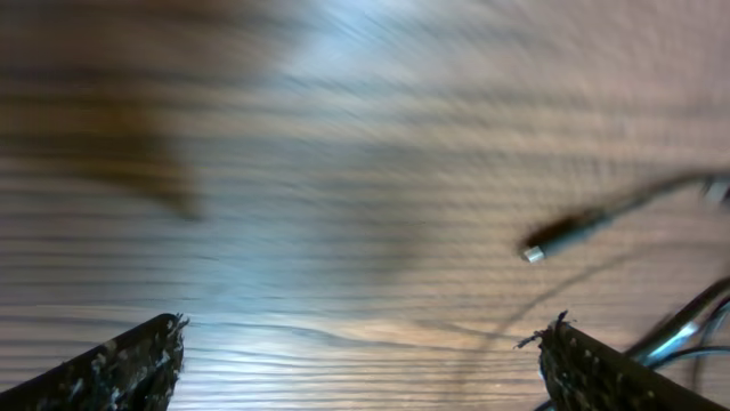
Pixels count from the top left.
### Tell me how far into the scene the point at (72, 140) sits, measured from the camera. Tell me briefly.
The point at (72, 140) has a depth from the camera of 9.8 centimeters.

### The point at (72, 140) to the point at (211, 49), how far? Tell me briefly.
The point at (72, 140) and the point at (211, 49) are 4.4 centimeters apart.

### What's the length of the vector from the point at (129, 333) to the point at (66, 274)? Tell me briefly.
The point at (129, 333) and the point at (66, 274) are 5.6 centimeters apart.

